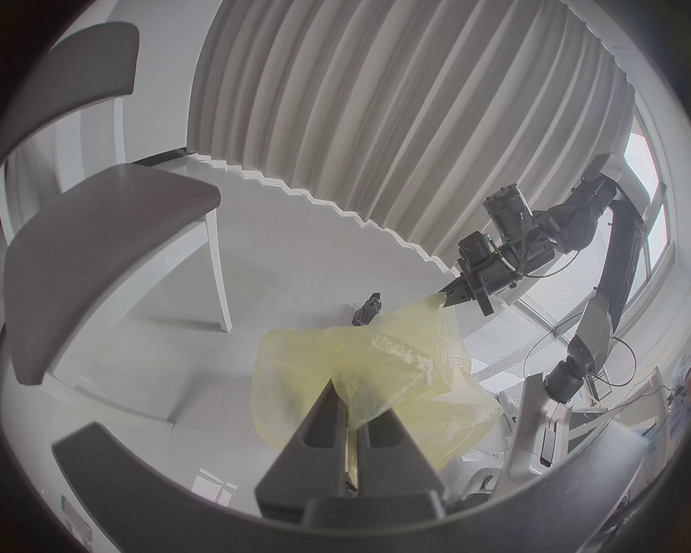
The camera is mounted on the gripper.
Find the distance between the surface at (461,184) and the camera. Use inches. ~41.7 in
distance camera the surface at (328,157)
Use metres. ~1.119 m
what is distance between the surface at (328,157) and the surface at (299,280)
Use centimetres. ~89.4 cm
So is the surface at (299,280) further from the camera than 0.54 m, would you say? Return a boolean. true
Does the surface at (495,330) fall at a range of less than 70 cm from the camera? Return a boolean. false
